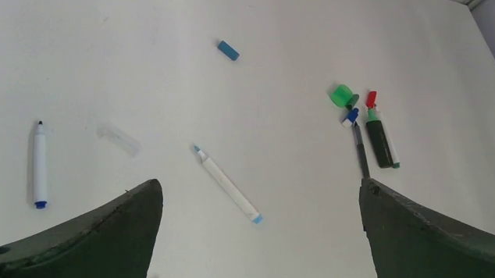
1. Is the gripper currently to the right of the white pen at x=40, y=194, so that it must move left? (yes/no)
yes
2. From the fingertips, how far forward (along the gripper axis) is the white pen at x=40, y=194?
Depth-wise, along the approach, the white pen at x=40, y=194 lies in front of the fingers by 3.0 inches.
